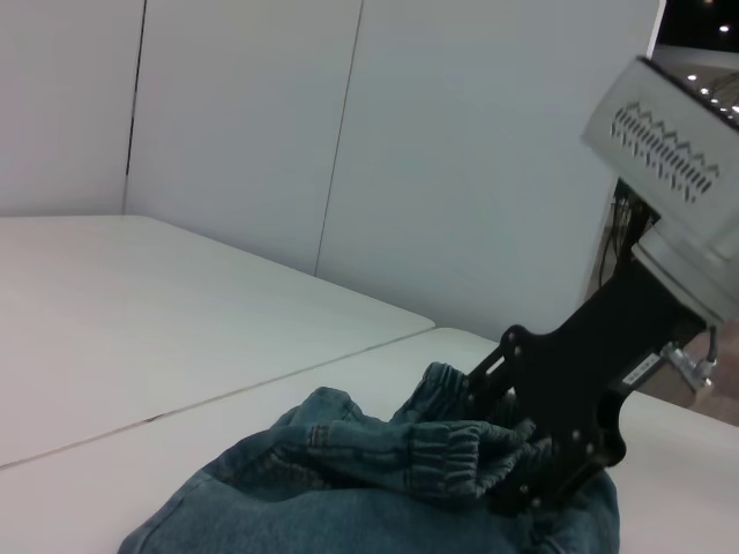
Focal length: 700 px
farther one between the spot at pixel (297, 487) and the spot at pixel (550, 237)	the spot at pixel (550, 237)
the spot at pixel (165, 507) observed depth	0.383 metres
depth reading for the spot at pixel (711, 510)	0.541 metres
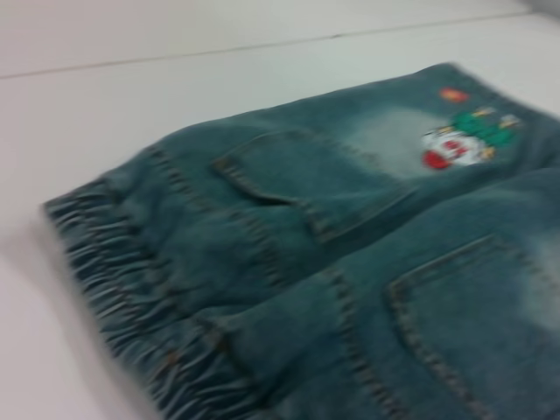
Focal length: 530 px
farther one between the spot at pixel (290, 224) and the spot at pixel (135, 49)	the spot at pixel (135, 49)
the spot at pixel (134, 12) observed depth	0.581 metres
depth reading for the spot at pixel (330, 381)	0.272 metres
